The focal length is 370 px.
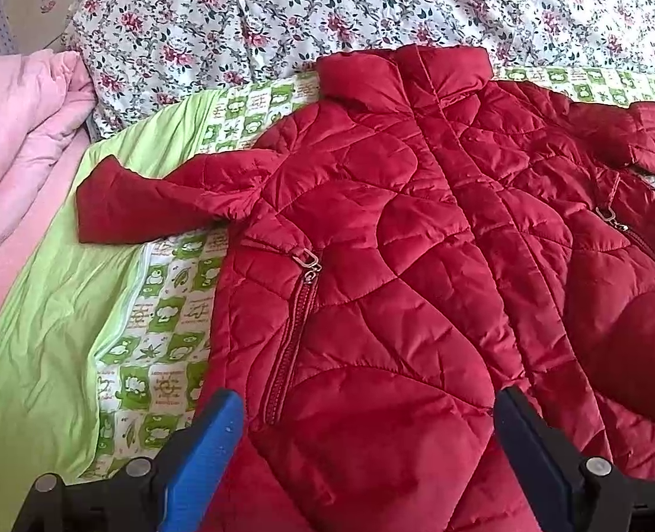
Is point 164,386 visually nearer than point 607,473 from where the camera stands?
No

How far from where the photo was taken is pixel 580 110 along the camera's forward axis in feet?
1.290

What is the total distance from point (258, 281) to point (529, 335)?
0.216 metres

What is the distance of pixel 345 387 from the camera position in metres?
0.231

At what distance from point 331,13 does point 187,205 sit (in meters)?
0.407

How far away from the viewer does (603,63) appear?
0.471 m

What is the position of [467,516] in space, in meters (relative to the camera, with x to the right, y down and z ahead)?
(0.071, 0.132, 0.150)

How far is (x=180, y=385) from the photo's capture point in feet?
0.921

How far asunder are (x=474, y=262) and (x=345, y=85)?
0.351m

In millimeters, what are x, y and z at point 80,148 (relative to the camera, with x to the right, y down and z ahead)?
(-534, -258, 626)

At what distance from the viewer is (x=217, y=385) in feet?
0.807

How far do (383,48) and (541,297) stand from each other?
49.3 cm

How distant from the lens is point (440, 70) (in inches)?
18.26

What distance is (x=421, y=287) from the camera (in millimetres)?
273

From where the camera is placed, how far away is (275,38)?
541 millimetres

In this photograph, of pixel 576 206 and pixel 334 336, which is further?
pixel 576 206

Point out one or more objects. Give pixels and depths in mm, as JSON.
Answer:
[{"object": "green frog-print sheet", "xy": [167, 320], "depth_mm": 342}, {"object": "red quilted jacket", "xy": [434, 320], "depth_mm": 251}]

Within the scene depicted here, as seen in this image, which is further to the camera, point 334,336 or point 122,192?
point 122,192
